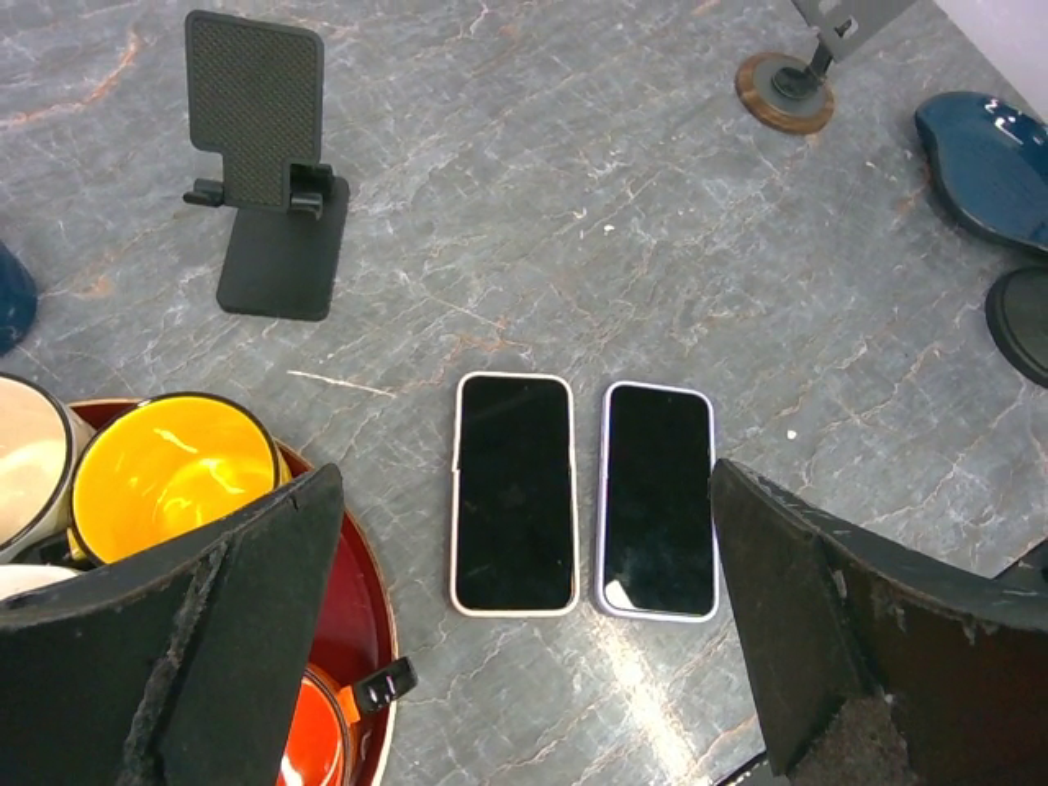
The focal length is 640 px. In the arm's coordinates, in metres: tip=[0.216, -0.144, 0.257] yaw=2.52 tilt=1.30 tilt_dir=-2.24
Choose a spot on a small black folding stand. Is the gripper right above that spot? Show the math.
Small black folding stand: pixel (256, 72)
Going straight down, the gripper lands at: (463, 596)
Error right in the picture ~ -0.127 m
Error up in the picture ~ 0.246 m
Picture right, in the arm's axes = (cos(yaw), sin(yaw)) = (cos(2.52), sin(2.52)) = (-0.813, 0.582)
Picture up, in the arm's axes = (-sin(yaw), cos(yaw)) = (-0.582, -0.813)
Move = error right * picture right + error up * picture up = -0.127 * (-0.813, 0.582) + 0.246 * (-0.582, -0.813) = (-0.040, -0.274) m
New position = tip + move = (0.216, -0.144) + (-0.040, -0.274) = (0.176, -0.418) m
Distance to move = sqrt((-0.040)**2 + (-0.274)**2) = 0.277 m
Lined up (within 0.02 m)? 0.277 >= 0.02, so no
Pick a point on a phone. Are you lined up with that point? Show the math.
Phone: pixel (514, 523)
Going straight down, the gripper lands at: (463, 596)
Error right in the picture ~ 0.029 m
Error up in the picture ~ 0.043 m
Picture right, in the arm's axes = (cos(yaw), sin(yaw)) = (cos(2.52), sin(2.52)) = (-0.813, 0.582)
Picture up, in the arm's axes = (-sin(yaw), cos(yaw)) = (-0.582, -0.813)
Move = error right * picture right + error up * picture up = 0.029 * (-0.813, 0.582) + 0.043 * (-0.582, -0.813) = (-0.049, -0.018) m
New position = tip + move = (0.216, -0.144) + (-0.049, -0.018) = (0.167, -0.162) m
Distance to move = sqrt((-0.049)**2 + (-0.018)**2) = 0.052 m
Lined up (within 0.02 m)? 0.052 >= 0.02, so no
